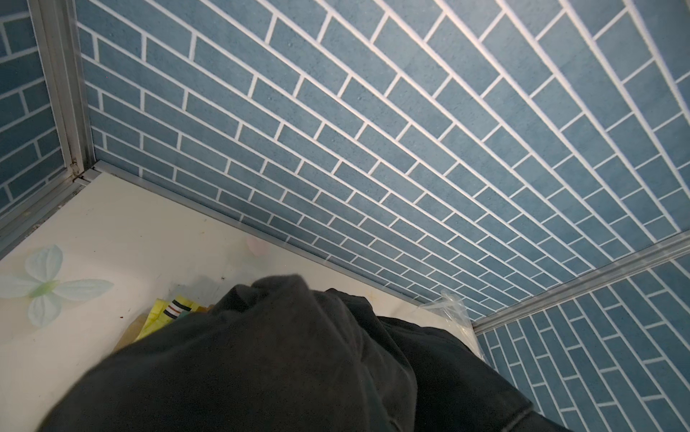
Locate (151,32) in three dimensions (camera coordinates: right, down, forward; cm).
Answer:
(-26.2, -26.2, 34.1)

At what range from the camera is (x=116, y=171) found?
485 millimetres

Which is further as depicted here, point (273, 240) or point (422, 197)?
point (273, 240)

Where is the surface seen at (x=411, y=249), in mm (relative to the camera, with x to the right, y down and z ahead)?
(198, 45, 644)

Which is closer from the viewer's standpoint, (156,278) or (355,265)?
(156,278)

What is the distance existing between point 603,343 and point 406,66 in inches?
32.16

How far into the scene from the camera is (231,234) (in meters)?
0.543

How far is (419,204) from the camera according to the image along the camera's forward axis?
539mm

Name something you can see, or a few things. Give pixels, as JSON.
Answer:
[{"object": "black trousers", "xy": [261, 355]}]

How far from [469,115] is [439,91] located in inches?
2.72

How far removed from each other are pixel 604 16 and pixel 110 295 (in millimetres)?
780

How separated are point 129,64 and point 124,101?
0.211ft

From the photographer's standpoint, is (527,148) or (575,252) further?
(575,252)

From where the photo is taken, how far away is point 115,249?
409 mm

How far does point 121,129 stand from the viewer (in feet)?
1.436

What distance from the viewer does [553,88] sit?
0.374 meters

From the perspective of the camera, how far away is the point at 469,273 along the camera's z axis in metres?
0.709

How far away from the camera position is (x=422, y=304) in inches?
32.22
